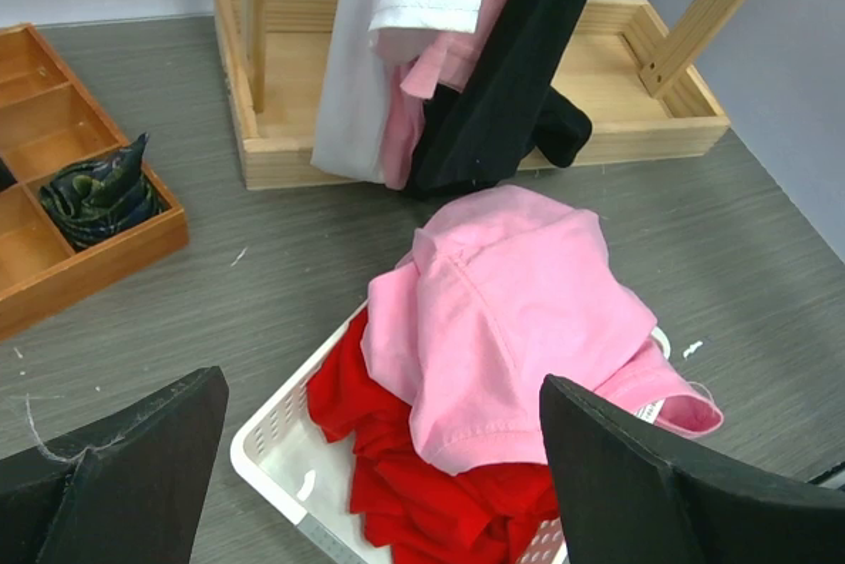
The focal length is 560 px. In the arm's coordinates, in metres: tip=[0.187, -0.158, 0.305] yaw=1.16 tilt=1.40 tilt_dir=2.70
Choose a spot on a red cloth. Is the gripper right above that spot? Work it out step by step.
Red cloth: at (457, 531)
Spot straight below the gripper: (315, 521)
Gap right in the image ≈ 0.096 m
Gap up in the image ≈ 0.002 m
Image right, in the arm's axes = (cos(yaw), sin(yaw)) = (cos(1.16), sin(1.16)) = (0.399, 0.917)
Image up, in the arm's axes = (-sin(yaw), cos(yaw)) = (-0.917, 0.399)
Move = gap right × image right + gap up × image up = 0.096 × (0.399, 0.917) + 0.002 × (-0.917, 0.399) = (0.036, 0.089) m
Target = tip + move = (0.187, -0.158) + (0.036, 0.089) = (0.223, -0.069) m
Length of the move = √(0.036² + 0.089²) = 0.096 m
Lined up (within 0.02 m)? 0.096 ≥ 0.02, so no
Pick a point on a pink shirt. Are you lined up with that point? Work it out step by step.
Pink shirt: at (505, 296)
Spot straight below the gripper: (315, 521)
Gap right in the image ≈ 0.098 m
Gap up in the image ≈ 0.117 m
Image right, in the arm's axes = (cos(yaw), sin(yaw)) = (cos(1.16), sin(1.16)) = (0.399, 0.917)
Image up, in the arm's axes = (-sin(yaw), cos(yaw)) = (-0.917, 0.399)
Move = gap right × image right + gap up × image up = 0.098 × (0.399, 0.917) + 0.117 × (-0.917, 0.399) = (-0.068, 0.137) m
Target = tip + move = (0.187, -0.158) + (-0.068, 0.137) = (0.119, -0.021) m
Length of the move = √((-0.068)² + 0.137²) = 0.153 m
Lined up (within 0.02 m)? 0.153 ≥ 0.02, so no
